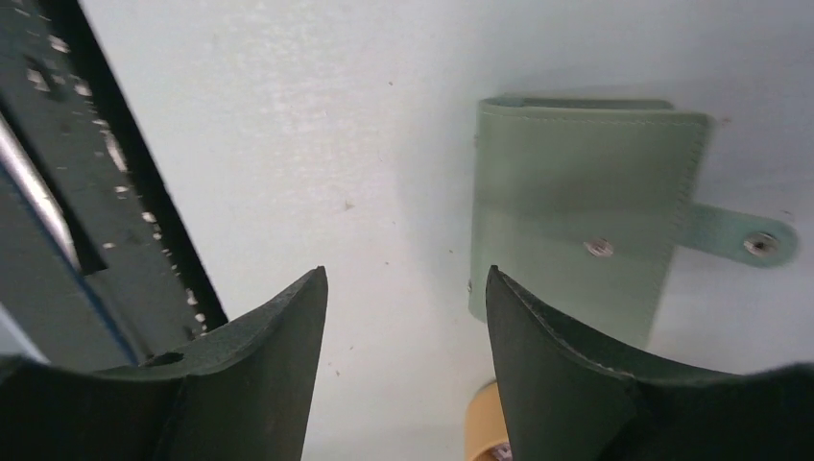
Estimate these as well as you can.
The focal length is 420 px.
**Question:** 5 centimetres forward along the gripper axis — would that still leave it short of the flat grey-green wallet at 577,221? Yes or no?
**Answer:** No.

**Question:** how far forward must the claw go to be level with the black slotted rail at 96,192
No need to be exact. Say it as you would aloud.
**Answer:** Six centimetres.

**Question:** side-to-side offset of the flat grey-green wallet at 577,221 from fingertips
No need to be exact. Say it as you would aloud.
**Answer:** Seven centimetres to the right.

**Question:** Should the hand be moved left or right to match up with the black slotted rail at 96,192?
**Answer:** Left.

